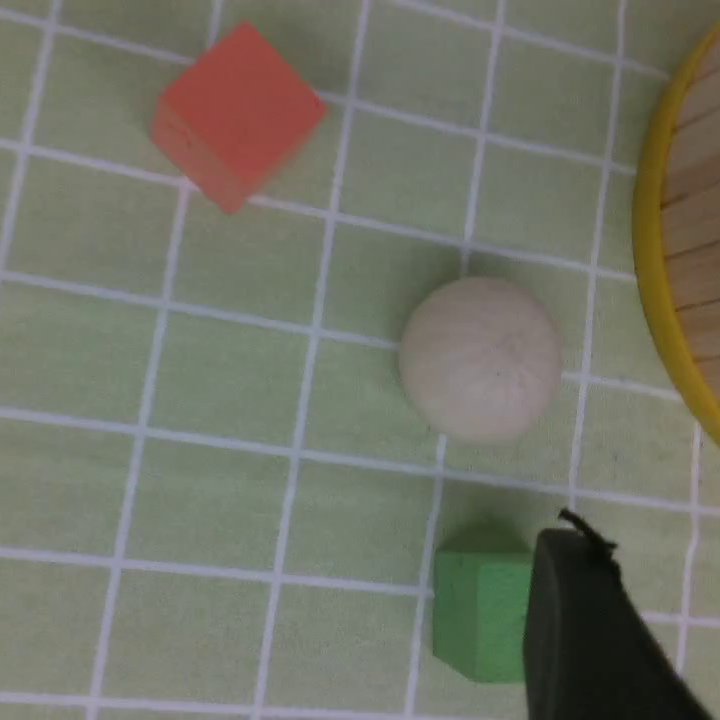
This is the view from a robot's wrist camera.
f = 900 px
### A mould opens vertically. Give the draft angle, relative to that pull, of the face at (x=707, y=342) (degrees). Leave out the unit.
2

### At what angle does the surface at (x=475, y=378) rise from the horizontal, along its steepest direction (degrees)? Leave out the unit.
26

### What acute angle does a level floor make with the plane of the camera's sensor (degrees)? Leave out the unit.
19

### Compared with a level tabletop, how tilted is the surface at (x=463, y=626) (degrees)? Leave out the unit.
89

